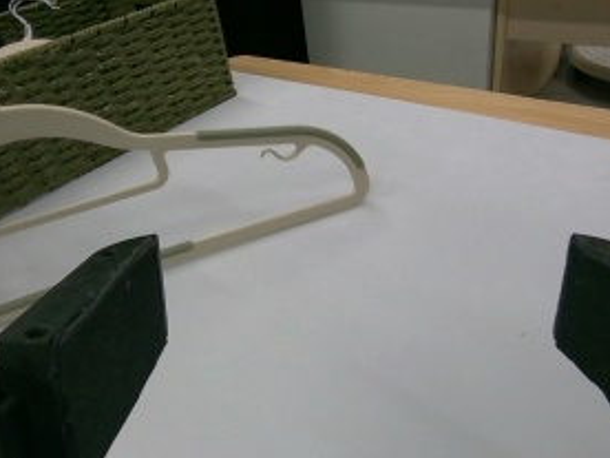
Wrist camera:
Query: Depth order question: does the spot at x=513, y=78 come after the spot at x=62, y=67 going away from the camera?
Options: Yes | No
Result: Yes
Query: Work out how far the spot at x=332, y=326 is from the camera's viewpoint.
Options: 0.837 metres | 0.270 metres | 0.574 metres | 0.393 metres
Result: 0.270 metres
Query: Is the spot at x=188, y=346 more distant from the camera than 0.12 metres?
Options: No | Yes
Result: Yes
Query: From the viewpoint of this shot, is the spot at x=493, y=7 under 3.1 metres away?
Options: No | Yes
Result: Yes
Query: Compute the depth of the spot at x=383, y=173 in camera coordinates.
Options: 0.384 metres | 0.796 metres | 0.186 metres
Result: 0.384 metres
